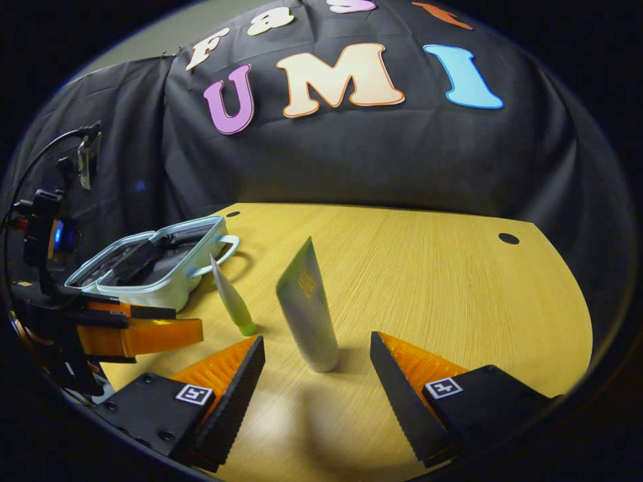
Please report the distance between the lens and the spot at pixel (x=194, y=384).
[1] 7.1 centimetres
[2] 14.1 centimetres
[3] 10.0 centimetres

[1]

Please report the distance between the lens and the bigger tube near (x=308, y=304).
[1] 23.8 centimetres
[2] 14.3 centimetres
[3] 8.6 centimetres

[2]

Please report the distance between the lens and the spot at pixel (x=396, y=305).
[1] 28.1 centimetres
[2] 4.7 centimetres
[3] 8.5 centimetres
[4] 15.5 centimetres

[1]

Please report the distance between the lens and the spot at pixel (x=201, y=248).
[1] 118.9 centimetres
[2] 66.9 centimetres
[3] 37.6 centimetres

[3]

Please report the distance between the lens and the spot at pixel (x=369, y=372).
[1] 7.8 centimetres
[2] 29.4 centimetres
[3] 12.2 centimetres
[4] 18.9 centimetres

[4]

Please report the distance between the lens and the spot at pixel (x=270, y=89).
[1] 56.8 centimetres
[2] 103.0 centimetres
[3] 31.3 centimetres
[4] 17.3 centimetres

[1]

